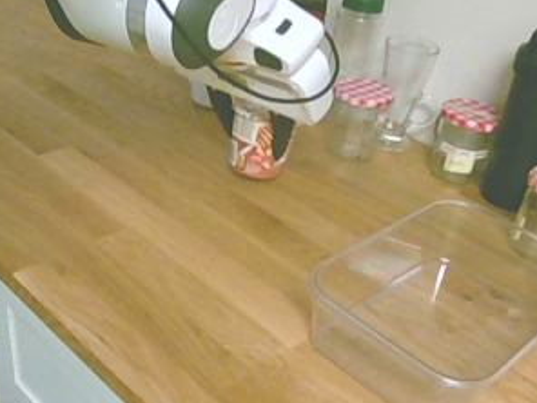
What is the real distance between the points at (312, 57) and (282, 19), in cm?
4.8
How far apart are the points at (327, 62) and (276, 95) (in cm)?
6.3
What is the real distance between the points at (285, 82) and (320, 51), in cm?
4.5
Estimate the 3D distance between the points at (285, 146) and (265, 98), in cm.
9.3
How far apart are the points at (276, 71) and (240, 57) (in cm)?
3.9
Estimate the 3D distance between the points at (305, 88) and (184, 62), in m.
0.152
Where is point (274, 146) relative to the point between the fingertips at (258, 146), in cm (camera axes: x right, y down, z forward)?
1.7, 0.8, -4.2
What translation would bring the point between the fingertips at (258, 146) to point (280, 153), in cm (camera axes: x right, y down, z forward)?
2.4, 1.5, -3.8
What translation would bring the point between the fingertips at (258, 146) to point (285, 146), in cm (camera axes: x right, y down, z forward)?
3.0, 0.6, -3.5
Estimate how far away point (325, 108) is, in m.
0.745
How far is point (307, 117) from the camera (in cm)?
74.4
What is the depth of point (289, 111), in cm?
75.7
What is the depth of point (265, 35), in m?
0.684
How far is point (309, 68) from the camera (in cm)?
70.3
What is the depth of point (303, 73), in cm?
70.0
